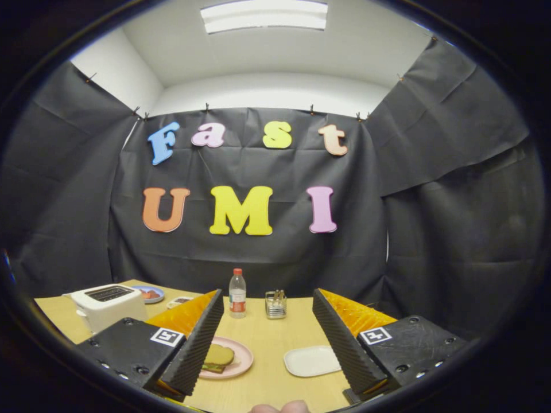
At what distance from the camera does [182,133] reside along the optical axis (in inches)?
43.75

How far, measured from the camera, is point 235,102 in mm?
1278

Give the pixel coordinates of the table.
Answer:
(268, 390)

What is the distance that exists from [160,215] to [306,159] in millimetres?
996

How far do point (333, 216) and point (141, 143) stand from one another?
1488 millimetres

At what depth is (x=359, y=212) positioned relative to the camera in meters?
1.052

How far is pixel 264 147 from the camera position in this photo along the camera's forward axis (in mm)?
1139

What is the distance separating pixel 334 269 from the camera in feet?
3.284

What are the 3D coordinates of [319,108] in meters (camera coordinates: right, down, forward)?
(0.365, -0.938, 1.296)

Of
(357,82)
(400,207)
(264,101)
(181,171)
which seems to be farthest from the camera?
(357,82)

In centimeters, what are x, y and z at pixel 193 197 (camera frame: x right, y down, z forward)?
(-49.0, -6.2, 102.6)

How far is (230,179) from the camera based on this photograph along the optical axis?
1.072 meters

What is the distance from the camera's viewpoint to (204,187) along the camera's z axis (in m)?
1.047

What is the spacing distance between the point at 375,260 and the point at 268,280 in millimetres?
658

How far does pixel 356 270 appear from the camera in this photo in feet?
3.206

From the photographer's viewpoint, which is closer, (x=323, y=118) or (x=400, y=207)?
(x=400, y=207)

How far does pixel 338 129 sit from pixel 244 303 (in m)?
1.351
